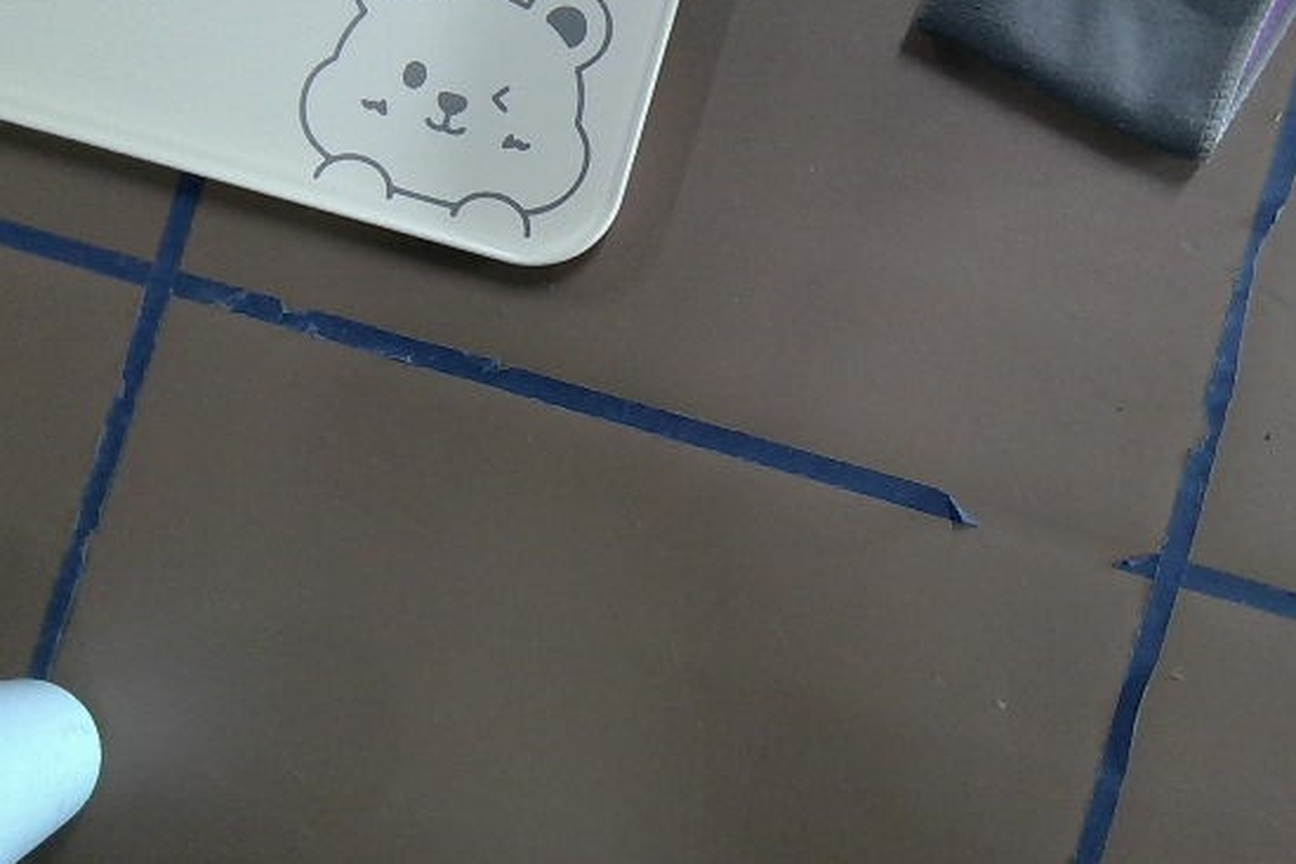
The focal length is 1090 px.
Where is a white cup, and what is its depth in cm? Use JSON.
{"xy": [50, 738], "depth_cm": 38.0}
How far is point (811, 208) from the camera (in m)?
0.411
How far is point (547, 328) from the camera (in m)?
0.412
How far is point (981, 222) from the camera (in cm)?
41.0
